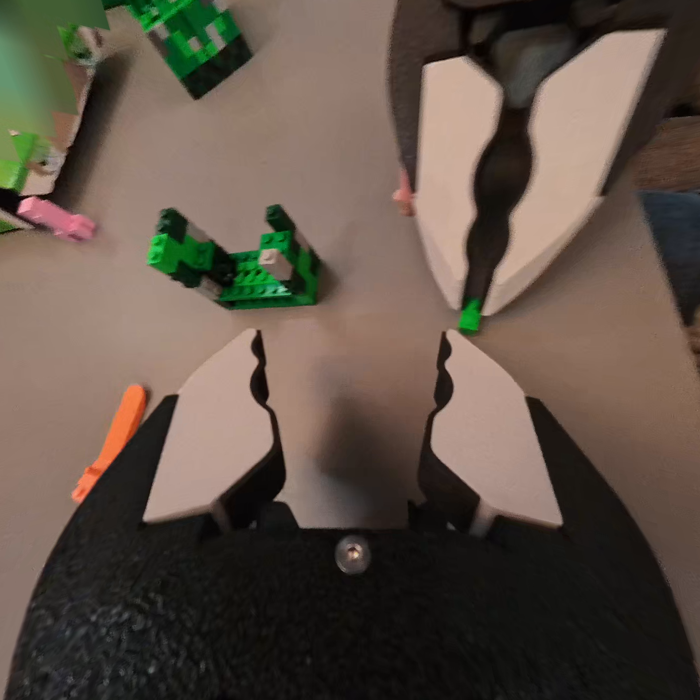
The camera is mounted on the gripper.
When you look at this picture and think about how far things are from the camera, which would you say is nearer, point (680, 389) or the pale grey tabletop at (378, 189)?

point (680, 389)

Distance of point (284, 290) from the lens? Roughly is fine. Spell it out.

sixteen centimetres

From this vantage point, how far off is point (216, 394)? Roughly is fine. Spell it out.

nine centimetres

What distance is point (646, 431) from the camera at? Roughly is fine. Spell it out.

twelve centimetres

How far into the scene is point (600, 96), counting from the camera? Roughly is fine. Spell it out.

nine centimetres

